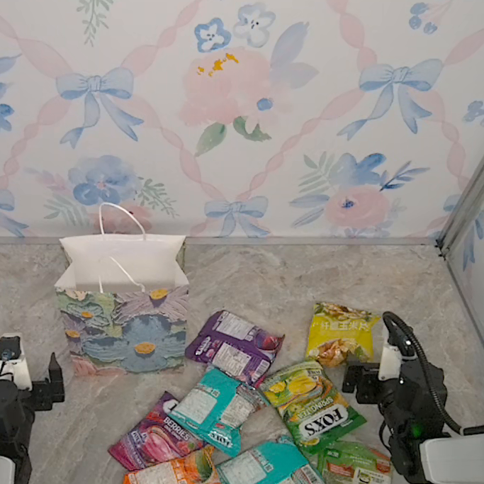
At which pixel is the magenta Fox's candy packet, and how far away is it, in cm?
(158, 437), 89.6 cm
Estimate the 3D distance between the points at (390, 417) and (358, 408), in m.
0.17
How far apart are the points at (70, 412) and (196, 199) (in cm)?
53.9
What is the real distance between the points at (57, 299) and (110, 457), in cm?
29.4
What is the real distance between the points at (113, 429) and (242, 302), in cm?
38.6
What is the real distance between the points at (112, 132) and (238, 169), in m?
0.28
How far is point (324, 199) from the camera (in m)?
1.19
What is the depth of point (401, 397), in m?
0.76
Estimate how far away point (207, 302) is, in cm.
112.5
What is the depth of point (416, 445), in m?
0.71
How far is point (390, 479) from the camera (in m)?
0.88
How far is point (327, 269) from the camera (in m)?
1.18
